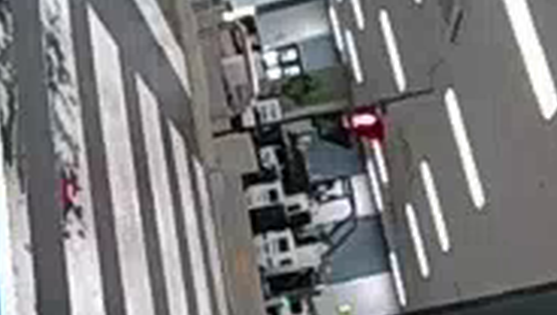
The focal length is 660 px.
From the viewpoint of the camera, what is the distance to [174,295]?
433.6cm

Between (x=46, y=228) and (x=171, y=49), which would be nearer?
(x=46, y=228)

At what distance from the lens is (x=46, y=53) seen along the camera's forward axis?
3.04 m

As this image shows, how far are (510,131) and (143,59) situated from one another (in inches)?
116.14

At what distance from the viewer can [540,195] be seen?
5.14 metres

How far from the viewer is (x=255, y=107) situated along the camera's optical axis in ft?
27.01

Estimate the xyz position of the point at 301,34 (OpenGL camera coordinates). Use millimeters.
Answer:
(236, 1483, -8295)

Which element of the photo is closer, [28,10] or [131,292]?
[28,10]

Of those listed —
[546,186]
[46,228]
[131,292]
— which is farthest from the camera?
[546,186]

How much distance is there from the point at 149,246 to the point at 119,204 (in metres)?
0.53

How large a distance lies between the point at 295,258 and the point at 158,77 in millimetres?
4345

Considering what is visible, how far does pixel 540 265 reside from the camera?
5406 millimetres

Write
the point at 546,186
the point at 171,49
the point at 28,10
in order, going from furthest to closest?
the point at 171,49, the point at 546,186, the point at 28,10

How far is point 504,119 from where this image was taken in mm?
5634

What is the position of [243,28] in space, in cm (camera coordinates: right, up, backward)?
(-46.3, 157.1, -825.7)

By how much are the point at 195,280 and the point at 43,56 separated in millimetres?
2603

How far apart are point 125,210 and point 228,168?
146.56 inches

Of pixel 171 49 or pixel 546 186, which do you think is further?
pixel 171 49

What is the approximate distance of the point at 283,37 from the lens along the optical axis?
830.7 cm

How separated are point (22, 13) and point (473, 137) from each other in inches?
187.03

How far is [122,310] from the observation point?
10.564ft

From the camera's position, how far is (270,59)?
8.32 m

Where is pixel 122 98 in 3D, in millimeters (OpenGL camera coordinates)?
(-1016, 381, -4201)
